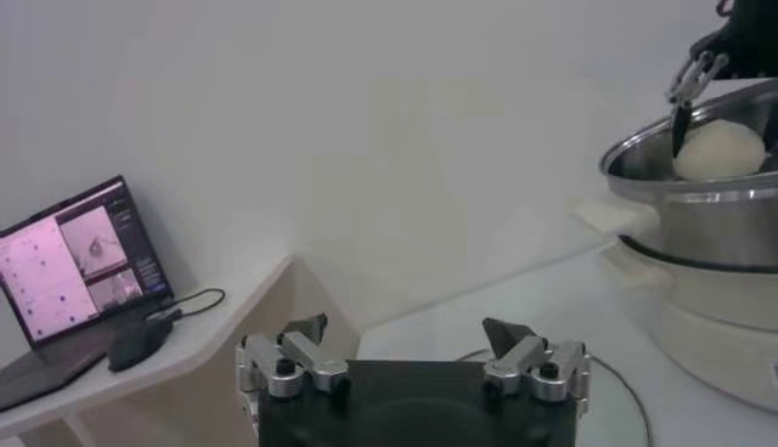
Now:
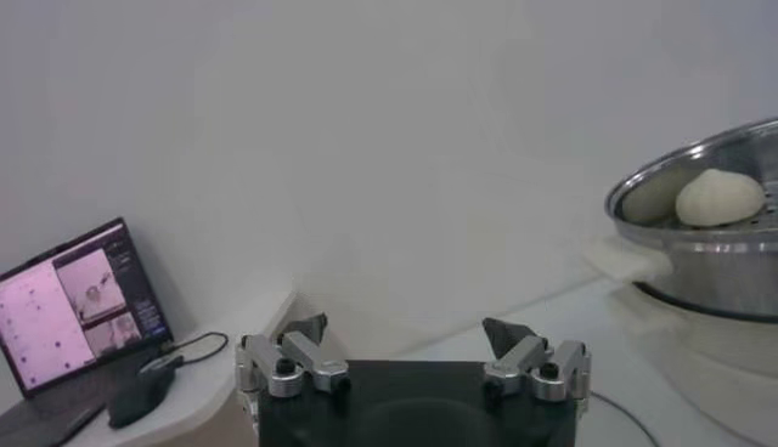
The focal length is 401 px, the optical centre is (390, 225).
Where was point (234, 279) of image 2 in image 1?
[232, 239]
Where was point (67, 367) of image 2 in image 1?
[72, 320]
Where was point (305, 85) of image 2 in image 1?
[305, 43]
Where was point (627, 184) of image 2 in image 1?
[625, 144]
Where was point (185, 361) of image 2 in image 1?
[183, 314]
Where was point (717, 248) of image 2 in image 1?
[708, 198]
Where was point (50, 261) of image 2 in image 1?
[53, 217]
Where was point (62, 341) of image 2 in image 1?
[67, 296]
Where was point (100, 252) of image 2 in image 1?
[101, 209]
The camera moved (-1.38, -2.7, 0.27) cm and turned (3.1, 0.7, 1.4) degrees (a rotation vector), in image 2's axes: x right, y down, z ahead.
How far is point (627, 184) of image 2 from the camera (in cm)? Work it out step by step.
Same point in image 1: (625, 144)
Lens distortion: small
Corrected for the turn = (625, 144) rotated by (-3.1, -0.7, -1.4) degrees = (614, 161)
Parallax in y = 161 − 184 = -23 px
Pixels from centre = 161 − 225 = -64 px
Depth = (focal length × move down − pixels from centre × move ahead) ÷ parallax = (401 × (-2.7) − (-64) × 0.27) ÷ (-23) = (-1082.7 − (-17.28)) ÷ (-23) = -1065.42 ÷ (-23) = 46.3 cm
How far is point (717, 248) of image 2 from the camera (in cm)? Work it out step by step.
Same point in image 1: (708, 198)
Lens distortion: small
Corrected for the turn = (708, 198) rotated by (-3.1, -0.7, -1.4) degrees = (699, 212)
Parallax in y = 212 − 248 = -36 px
Pixels from centre = 212 − 225 = -13 px
Depth = (focal length × move down − pixels from centre × move ahead) ÷ parallax = (401 × (-2.7) − (-13) × 0.27) ÷ (-36) = (-1082.7 − (-3.51)) ÷ (-36) = -1079.19 ÷ (-36) = 30.0 cm
